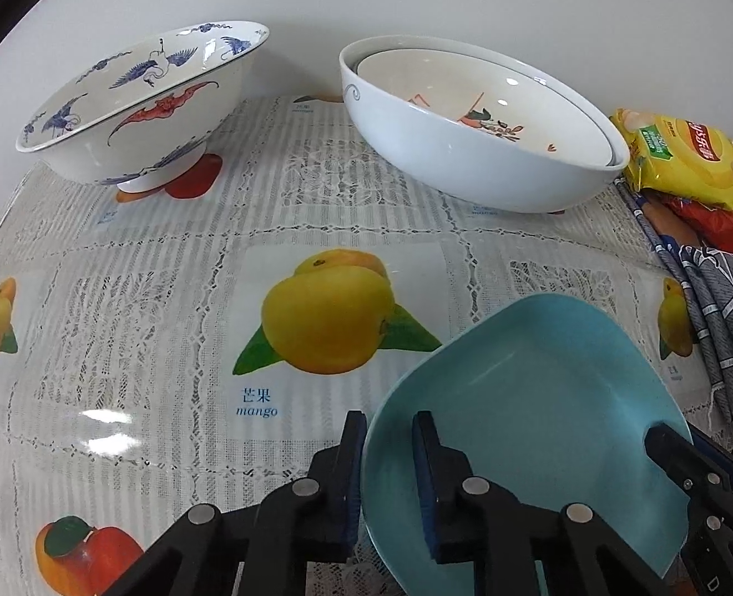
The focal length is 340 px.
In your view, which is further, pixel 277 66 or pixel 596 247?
pixel 277 66

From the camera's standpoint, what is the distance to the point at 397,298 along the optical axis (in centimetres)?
15.5

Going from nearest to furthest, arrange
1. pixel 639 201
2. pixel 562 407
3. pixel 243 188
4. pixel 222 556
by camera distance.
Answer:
1. pixel 222 556
2. pixel 562 407
3. pixel 243 188
4. pixel 639 201

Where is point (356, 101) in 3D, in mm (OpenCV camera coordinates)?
(-7, -104, 159)

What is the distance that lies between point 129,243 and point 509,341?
0.696 feet

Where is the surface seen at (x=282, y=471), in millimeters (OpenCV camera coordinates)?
(-33, 65, 115)

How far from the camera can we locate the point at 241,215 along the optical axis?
0.597 ft

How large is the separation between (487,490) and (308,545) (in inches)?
1.75

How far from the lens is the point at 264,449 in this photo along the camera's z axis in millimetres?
118

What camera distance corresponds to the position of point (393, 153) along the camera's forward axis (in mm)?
170

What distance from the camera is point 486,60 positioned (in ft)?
0.768

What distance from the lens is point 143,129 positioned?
0.128 m

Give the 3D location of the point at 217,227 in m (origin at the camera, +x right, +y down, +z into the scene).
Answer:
(-0.083, -0.041, 0.176)

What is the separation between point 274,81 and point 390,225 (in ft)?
0.694

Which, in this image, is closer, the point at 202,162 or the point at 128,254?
the point at 128,254

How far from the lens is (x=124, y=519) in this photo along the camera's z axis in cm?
9.3

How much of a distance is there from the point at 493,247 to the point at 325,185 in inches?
4.17

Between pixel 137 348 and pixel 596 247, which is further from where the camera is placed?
pixel 596 247

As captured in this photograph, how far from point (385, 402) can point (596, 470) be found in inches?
4.26

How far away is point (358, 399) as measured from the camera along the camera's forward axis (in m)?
0.132

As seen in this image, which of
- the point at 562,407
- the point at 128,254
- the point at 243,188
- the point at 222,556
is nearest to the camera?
the point at 222,556

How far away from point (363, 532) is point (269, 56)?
1.151ft

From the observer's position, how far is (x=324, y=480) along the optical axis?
3.08 inches
